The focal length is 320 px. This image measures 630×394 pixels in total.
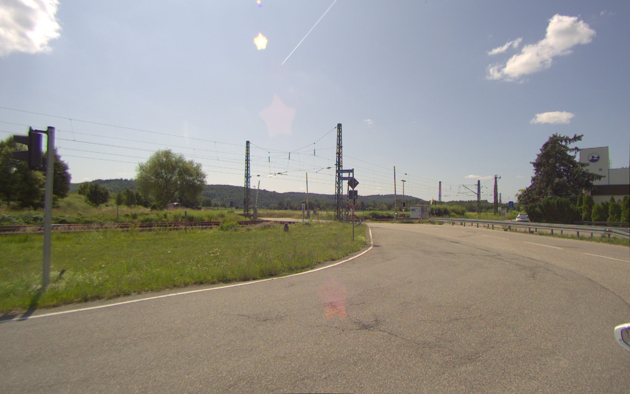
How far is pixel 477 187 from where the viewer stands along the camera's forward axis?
3038 inches

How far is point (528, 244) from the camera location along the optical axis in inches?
583

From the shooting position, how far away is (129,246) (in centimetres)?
1399

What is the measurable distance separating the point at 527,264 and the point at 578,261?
2103 millimetres

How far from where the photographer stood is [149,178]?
59.6 m

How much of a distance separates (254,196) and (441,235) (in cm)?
3398

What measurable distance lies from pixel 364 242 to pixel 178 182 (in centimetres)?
5729

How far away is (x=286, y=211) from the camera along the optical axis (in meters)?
63.9

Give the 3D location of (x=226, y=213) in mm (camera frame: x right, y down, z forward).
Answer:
(-12482, 1938, 44573)

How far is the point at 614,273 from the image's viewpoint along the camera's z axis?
7.92 meters

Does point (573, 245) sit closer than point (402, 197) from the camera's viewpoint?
Yes

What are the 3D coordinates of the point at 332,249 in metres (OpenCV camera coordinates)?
(0.52, 1.70, 11.46)

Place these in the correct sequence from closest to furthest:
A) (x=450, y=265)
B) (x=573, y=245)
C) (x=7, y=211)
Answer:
(x=450, y=265), (x=573, y=245), (x=7, y=211)

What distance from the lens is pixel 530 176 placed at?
38.6 meters

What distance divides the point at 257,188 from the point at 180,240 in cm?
3181

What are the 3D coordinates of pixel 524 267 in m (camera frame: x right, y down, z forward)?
(5.51, 1.74, 8.60)

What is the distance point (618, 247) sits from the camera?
15.1 meters

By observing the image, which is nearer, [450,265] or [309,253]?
[450,265]

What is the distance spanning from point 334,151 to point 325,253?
2769 cm

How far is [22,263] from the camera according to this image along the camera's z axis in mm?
8794

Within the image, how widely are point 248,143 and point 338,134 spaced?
17208mm

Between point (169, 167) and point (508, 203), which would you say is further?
point (169, 167)

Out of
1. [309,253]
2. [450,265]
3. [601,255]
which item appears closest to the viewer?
[450,265]
